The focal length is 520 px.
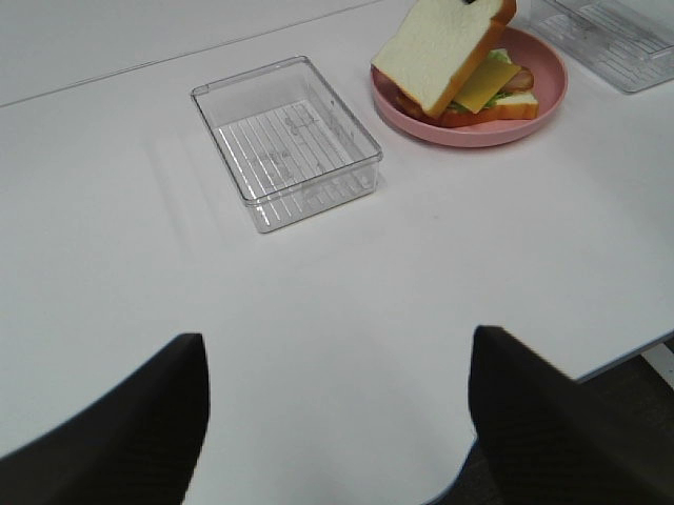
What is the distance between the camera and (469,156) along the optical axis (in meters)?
0.527

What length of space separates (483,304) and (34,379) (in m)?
0.349

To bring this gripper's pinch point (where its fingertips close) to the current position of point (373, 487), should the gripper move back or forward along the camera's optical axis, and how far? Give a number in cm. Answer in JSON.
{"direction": "forward", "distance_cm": 21.0}

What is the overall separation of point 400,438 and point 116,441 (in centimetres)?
30.5

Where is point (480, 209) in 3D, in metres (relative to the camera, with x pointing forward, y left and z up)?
(0.479, -0.134, 0.018)

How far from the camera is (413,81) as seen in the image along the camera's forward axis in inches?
20.98

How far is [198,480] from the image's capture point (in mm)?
340

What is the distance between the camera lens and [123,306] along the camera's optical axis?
43.3 cm

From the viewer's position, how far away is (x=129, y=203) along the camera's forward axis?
512 mm

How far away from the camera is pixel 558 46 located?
2.105 feet

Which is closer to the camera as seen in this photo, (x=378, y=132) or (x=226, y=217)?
(x=226, y=217)

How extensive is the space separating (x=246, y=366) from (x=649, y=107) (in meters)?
0.492

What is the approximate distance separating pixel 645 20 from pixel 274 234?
1.698 feet

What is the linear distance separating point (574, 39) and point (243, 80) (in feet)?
1.275

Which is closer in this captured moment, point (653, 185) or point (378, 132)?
point (653, 185)

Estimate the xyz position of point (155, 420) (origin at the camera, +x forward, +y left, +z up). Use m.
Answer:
(0.089, 0.031, -0.033)

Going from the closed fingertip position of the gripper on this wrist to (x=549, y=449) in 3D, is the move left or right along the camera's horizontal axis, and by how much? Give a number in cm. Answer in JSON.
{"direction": "right", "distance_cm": 3.4}

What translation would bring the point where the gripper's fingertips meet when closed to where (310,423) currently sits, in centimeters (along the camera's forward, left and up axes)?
(23.9, 1.7, -10.2)

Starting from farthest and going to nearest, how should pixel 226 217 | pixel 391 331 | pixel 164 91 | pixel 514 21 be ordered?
pixel 514 21
pixel 164 91
pixel 226 217
pixel 391 331

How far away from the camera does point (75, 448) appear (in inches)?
2.88

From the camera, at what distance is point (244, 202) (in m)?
0.444

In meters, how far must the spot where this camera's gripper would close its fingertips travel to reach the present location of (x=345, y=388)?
0.267

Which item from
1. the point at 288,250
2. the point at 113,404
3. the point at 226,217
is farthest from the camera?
the point at 226,217

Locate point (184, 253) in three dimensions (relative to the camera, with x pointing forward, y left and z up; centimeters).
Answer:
(46.7, 13.5, -2.1)

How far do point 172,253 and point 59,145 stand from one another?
22.3 centimetres

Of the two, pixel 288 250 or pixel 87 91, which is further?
pixel 87 91

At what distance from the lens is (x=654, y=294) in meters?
0.410
